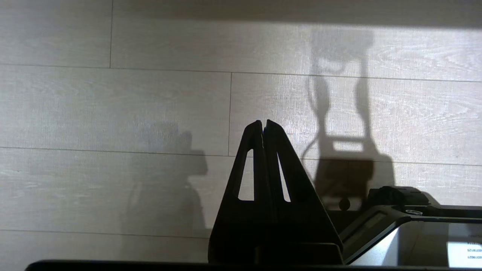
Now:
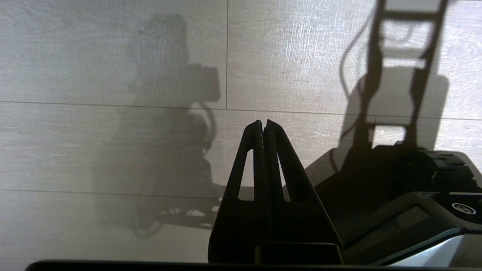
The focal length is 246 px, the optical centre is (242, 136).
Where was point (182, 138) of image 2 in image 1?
[191, 180]
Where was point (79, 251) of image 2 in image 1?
out of view
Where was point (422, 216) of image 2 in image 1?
[382, 217]
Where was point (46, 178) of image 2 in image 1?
[65, 218]
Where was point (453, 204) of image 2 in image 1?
[406, 210]
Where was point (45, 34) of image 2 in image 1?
[98, 100]
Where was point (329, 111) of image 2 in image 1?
[310, 157]
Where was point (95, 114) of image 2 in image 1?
[122, 159]
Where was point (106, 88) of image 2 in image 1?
[134, 139]
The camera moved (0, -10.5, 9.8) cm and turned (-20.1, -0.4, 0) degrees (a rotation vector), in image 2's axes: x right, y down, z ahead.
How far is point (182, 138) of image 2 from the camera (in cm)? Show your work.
Same point in image 1: (191, 180)
Lens distortion: small
Corrected for the turn = (191, 180) rotated by (20.1, 0.4, 0) degrees = (193, 93)
Disparity in y = 93 - 138 = -45 px
Pixels from centre = 93 - 136 = -43 px
Depth = (focal length * move down - pixels from centre * move ahead) / disparity = (246 * (-10.5) - (-43) * 9.8) / (-45) = (-2583 - (-421.4)) / (-45) = -2161.6 / (-45) = 48.0 cm
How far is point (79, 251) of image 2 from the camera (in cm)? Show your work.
Same point in image 1: out of view, so can't triangulate
Depth by eye ~ 59.3 cm
